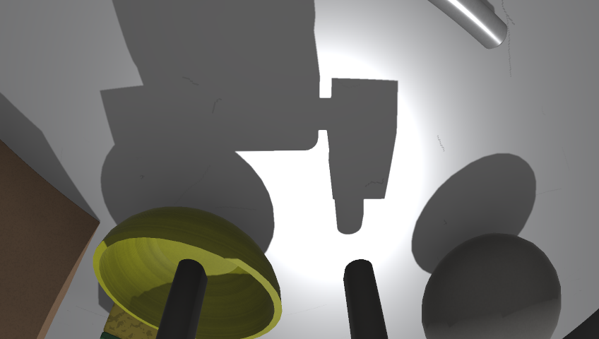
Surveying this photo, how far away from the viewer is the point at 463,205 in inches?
4.96

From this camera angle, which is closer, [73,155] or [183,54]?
[183,54]

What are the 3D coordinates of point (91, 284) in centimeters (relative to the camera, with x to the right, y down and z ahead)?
(-14.3, 7.9, 16.7)

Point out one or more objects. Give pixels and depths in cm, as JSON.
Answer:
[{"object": "bowl", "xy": [156, 262], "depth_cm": 13.6}, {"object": "ball", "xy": [492, 292], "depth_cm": 9.2}]

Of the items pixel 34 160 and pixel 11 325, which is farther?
pixel 34 160

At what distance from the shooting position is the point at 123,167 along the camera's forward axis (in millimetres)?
114

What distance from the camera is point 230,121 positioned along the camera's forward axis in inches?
4.09

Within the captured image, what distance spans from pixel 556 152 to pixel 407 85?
0.295ft

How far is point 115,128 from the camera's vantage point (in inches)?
4.10

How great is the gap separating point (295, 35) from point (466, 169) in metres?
0.086

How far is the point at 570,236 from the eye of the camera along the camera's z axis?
0.475 feet

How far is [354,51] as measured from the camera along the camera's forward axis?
90mm

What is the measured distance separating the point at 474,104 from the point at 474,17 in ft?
0.119

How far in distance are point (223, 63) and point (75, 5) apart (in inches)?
2.42

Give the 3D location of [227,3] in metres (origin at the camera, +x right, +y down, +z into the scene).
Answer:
(-0.022, -0.050, 0.082)

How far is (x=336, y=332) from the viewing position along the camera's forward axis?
0.189 m

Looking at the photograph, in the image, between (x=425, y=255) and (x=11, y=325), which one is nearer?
(x=11, y=325)

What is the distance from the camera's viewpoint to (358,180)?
11.8cm
